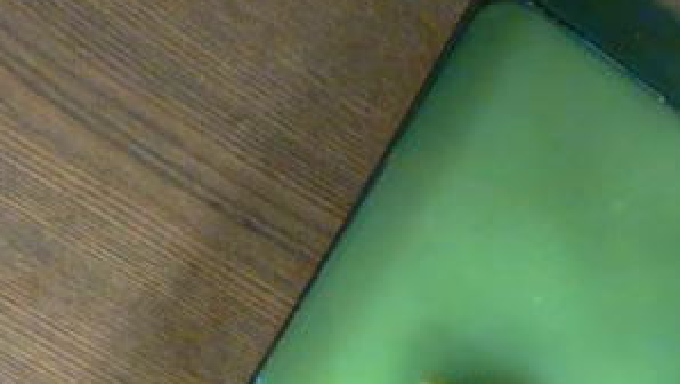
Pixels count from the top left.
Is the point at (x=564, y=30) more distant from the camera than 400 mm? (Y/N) N
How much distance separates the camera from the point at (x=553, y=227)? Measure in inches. 10.7 in
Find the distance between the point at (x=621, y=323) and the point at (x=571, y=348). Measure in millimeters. 22 mm
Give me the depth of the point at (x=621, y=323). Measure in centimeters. 27.4 cm
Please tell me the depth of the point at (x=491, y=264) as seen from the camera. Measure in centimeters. 26.7 cm
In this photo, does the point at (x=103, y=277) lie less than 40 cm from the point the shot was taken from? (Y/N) Y
